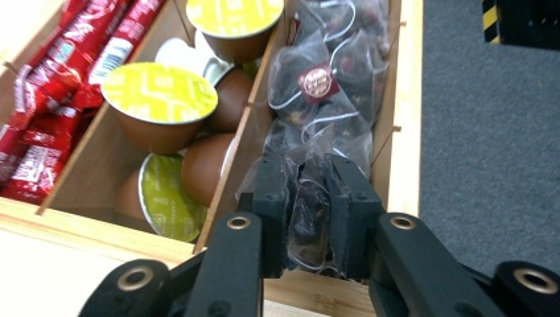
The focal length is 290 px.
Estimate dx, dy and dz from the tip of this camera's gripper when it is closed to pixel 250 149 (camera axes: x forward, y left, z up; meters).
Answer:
(0.037, 0.024, 0.011)

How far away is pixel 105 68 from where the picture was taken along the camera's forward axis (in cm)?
15.4

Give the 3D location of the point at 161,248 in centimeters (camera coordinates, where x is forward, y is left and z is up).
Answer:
(10.9, 4.5, -3.5)

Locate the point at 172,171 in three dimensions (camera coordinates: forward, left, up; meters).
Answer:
(0.159, 0.059, -0.007)

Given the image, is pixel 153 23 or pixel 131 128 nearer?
pixel 131 128

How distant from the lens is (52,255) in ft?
0.599

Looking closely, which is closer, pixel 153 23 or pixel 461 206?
pixel 153 23

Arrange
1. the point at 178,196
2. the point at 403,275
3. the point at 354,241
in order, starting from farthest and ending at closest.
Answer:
the point at 178,196 > the point at 354,241 > the point at 403,275

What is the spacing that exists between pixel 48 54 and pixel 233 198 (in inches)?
5.23

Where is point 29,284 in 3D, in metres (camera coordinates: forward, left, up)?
(0.176, 0.154, -0.078)

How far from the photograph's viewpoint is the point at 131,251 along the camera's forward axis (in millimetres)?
109

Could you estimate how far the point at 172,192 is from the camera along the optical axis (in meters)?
0.153

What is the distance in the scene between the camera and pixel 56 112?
0.515ft

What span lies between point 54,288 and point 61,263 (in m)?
0.014

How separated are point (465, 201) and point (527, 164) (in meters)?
0.238

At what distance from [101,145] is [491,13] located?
1.445 meters

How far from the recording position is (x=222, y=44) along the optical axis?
0.507ft

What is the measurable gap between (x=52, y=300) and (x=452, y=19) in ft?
4.623

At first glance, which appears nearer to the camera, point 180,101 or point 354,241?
point 354,241

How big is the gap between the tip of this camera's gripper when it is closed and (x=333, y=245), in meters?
0.033

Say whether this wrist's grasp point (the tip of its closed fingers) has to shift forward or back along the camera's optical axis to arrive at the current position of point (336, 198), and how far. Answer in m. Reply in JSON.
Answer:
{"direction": "back", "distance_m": 0.028}

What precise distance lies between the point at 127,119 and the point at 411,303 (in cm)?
12.9

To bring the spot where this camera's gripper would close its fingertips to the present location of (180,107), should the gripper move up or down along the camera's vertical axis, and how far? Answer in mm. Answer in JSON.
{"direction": "up", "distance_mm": 30}

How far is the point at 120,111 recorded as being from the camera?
127mm

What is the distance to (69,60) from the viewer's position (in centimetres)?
15.7

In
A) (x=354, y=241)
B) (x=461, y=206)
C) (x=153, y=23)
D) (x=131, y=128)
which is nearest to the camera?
(x=354, y=241)

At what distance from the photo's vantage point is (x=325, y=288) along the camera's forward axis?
0.099 m
